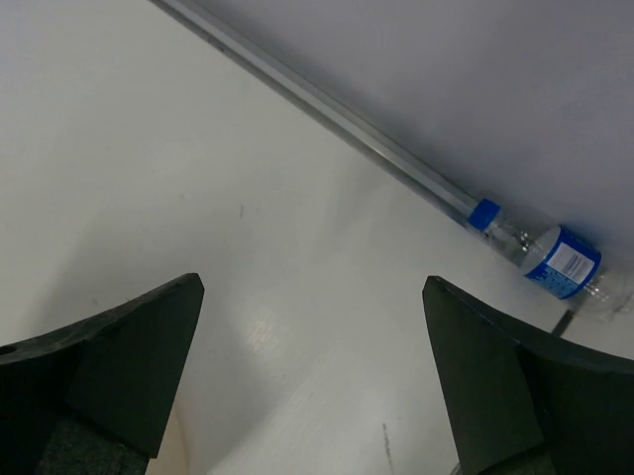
Prompt: the fingertips are the origin. camera axes are x right, y down, z forward. where is the blue label, in inches?
Response: (8.9, 0.2, 7.7)

